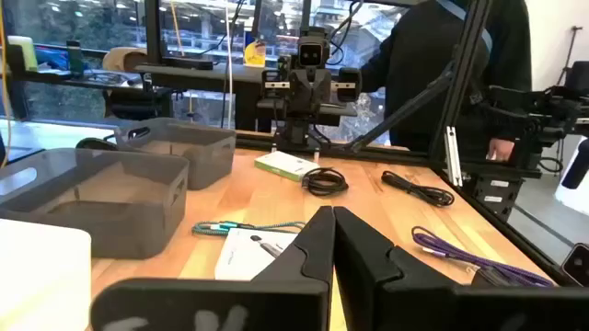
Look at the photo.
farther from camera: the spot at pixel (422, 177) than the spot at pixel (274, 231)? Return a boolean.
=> true
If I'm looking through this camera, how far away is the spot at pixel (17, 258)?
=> 21.3 centimeters
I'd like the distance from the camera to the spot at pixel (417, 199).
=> 57.7 centimeters
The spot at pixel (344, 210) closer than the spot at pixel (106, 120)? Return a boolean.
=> true
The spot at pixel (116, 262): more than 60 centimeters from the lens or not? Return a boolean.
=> false
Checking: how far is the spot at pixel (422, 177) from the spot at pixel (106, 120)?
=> 368.8 centimeters
